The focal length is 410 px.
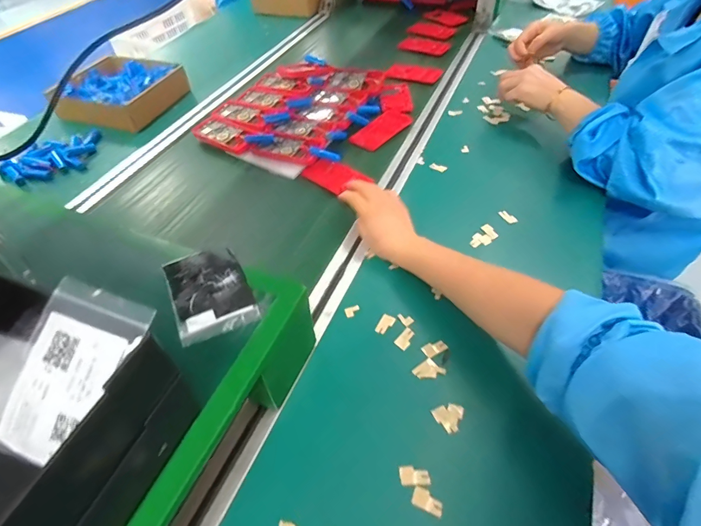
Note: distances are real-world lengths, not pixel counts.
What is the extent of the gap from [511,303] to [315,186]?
14.89 inches

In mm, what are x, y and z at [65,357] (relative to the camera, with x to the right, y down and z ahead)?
(-169, 56, 242)

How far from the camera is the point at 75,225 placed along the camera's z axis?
19.02 inches

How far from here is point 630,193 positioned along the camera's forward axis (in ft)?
1.925

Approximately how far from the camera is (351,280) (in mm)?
536

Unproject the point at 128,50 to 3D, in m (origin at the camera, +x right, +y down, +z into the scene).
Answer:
(-1.071, -1.025, 1.971)

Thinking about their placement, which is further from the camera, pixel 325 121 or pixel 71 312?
pixel 325 121

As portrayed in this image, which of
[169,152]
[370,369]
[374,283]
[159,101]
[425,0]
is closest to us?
[370,369]

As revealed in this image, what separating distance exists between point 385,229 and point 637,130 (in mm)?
379

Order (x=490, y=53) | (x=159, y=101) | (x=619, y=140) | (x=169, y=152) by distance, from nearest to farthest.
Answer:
(x=619, y=140) < (x=169, y=152) < (x=159, y=101) < (x=490, y=53)

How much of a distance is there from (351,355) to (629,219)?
22.08 inches

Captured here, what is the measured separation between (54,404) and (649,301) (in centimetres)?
82.3

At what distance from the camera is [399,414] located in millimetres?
470

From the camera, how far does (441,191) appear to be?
0.695 meters

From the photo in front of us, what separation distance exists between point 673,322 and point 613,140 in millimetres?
337

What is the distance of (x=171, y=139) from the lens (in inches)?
29.95

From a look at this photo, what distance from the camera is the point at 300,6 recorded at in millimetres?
1142

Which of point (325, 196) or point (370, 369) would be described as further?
point (325, 196)

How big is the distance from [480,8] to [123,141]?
909 millimetres

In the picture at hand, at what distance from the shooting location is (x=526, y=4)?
1.152 metres

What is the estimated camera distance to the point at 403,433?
1.513 feet

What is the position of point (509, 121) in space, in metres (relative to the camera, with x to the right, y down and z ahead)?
(0.300, -0.266, 0.770)

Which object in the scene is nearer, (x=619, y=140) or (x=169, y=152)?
(x=619, y=140)
